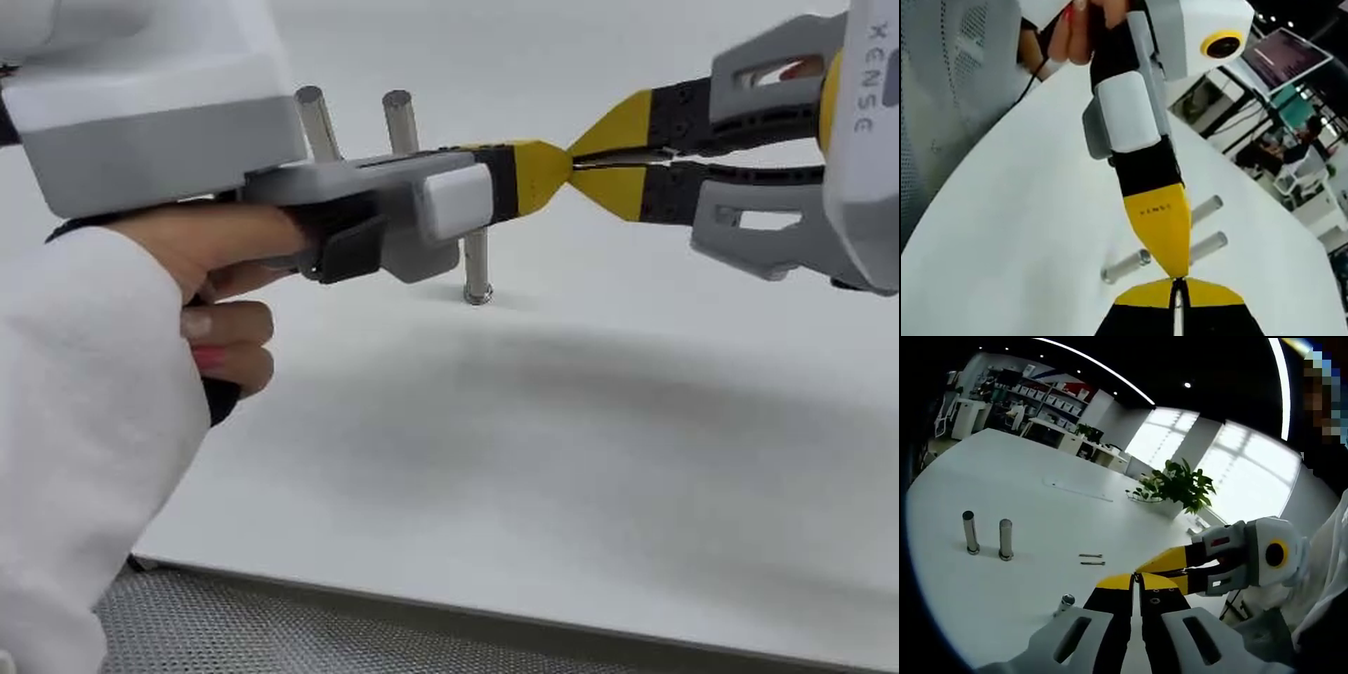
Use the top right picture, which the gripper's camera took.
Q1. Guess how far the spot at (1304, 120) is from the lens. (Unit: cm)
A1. 142.0 cm

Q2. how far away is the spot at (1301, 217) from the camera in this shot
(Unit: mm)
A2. 2643 mm

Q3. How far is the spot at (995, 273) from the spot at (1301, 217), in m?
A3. 3.545 m

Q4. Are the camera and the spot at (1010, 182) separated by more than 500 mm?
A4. No

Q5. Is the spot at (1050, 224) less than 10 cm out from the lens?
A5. No

